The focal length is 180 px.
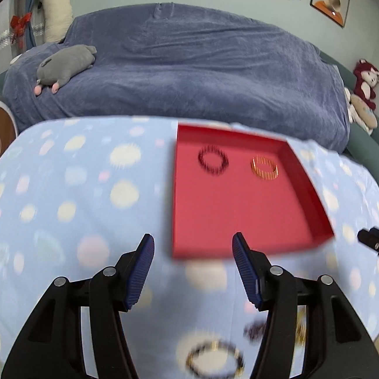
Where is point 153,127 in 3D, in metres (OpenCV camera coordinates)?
(-0.083, -0.142, 0.389)

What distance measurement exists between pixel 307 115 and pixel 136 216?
105.6 centimetres

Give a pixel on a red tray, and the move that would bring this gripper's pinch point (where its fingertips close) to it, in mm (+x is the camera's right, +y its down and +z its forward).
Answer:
(238, 221), offset (71, 13, 129)

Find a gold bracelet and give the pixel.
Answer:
[264, 168]

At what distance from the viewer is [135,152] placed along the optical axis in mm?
329

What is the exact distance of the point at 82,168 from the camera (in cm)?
28.8

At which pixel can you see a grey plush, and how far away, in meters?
[66,65], 0.627 meters

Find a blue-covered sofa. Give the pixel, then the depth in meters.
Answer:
(192, 72), 0.826 meters

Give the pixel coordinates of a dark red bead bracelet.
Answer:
(213,160)

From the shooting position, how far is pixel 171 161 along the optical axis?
1.058ft

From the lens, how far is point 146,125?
392 millimetres

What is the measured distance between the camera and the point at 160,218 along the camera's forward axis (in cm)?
24.7

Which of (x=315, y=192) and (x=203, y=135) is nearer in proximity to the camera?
(x=315, y=192)

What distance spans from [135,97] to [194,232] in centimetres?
71.6

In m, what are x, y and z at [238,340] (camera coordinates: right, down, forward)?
(0.057, 0.179, 0.151)

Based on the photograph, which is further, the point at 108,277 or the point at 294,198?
the point at 294,198

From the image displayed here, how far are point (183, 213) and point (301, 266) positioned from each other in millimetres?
202

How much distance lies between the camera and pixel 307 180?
279mm

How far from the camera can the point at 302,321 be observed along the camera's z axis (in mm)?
160

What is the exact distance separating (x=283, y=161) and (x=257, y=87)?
0.739 m

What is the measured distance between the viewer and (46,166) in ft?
0.910

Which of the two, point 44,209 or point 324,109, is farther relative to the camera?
point 324,109
